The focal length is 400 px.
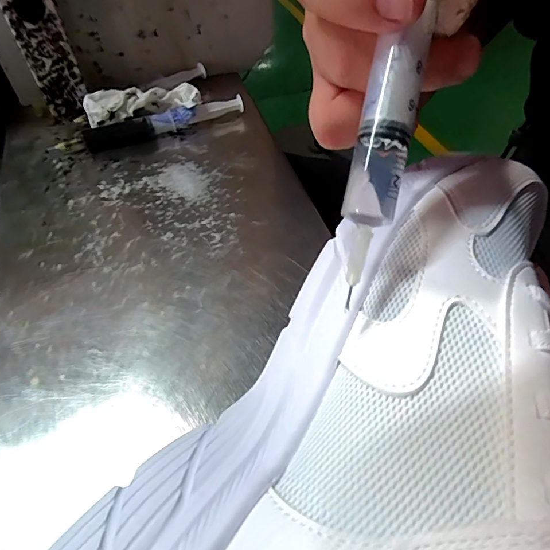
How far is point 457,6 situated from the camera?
11.7 centimetres

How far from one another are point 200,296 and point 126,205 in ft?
0.375

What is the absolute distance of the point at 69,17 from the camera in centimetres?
37.1

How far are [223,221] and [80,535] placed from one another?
0.745 feet

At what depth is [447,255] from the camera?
0.454ft

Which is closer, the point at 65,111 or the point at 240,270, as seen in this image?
the point at 240,270

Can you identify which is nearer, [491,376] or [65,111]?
[491,376]

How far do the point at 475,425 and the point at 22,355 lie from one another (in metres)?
0.243

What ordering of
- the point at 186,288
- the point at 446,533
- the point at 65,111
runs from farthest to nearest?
the point at 65,111, the point at 186,288, the point at 446,533

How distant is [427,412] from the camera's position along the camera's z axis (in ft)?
0.354

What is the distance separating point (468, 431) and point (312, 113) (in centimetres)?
12.9

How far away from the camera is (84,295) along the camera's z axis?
0.876 ft

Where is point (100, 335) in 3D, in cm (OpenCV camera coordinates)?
(-10.7, 3.7, 24.7)

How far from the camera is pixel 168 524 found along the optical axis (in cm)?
10.7

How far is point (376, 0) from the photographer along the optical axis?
112 mm

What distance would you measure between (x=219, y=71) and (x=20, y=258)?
0.299 m

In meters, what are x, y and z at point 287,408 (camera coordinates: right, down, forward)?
(0.004, 0.044, 0.132)

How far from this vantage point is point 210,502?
0.359 ft

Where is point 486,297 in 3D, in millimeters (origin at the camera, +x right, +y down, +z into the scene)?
(66, 7, 126)

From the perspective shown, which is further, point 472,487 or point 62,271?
point 62,271

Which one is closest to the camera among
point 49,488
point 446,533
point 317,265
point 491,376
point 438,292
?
point 446,533

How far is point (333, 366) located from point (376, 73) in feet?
0.312

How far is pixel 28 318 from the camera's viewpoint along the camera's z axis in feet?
0.841
